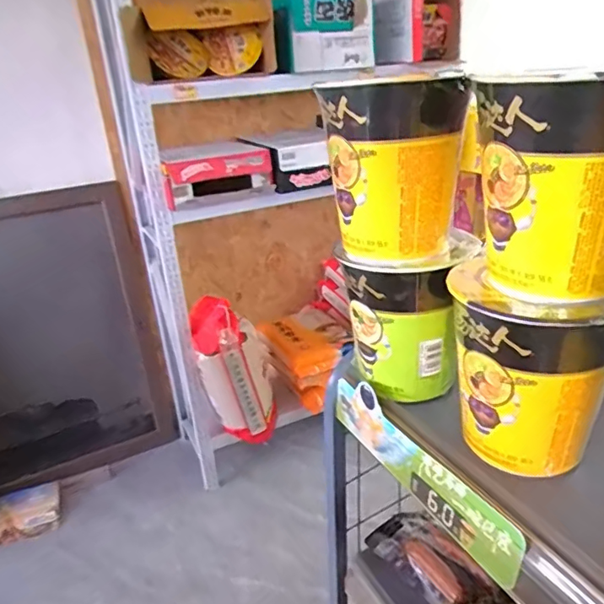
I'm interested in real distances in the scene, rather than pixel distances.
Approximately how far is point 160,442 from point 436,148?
2158 mm

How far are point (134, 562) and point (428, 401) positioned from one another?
65.20 inches

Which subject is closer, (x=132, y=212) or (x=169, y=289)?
(x=169, y=289)

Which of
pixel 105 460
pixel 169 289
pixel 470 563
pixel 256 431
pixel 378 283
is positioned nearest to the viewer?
pixel 378 283

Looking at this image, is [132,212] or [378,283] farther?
[132,212]

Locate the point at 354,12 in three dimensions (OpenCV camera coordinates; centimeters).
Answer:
(16.7, -91.6, 166.2)

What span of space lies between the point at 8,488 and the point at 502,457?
207.1 centimetres

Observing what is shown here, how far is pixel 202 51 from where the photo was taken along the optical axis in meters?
1.71

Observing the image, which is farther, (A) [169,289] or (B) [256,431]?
(B) [256,431]

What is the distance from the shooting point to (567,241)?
0.27 metres

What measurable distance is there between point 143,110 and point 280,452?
1.33 meters

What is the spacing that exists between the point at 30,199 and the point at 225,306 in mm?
778

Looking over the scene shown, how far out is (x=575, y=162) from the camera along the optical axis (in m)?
0.25

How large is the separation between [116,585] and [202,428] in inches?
21.98

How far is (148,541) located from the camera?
1780 mm

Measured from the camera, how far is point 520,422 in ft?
1.02

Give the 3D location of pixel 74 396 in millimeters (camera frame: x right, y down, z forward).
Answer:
(-934, 386, 2160)

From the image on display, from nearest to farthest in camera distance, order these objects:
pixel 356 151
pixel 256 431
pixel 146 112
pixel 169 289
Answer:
1. pixel 356 151
2. pixel 146 112
3. pixel 169 289
4. pixel 256 431

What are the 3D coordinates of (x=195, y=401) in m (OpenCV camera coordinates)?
(-0.383, 0.355, 1.886)

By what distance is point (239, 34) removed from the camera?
5.664ft

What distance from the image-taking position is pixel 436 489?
351 mm

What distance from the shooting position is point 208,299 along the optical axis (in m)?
1.84

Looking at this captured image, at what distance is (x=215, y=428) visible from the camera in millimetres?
1944
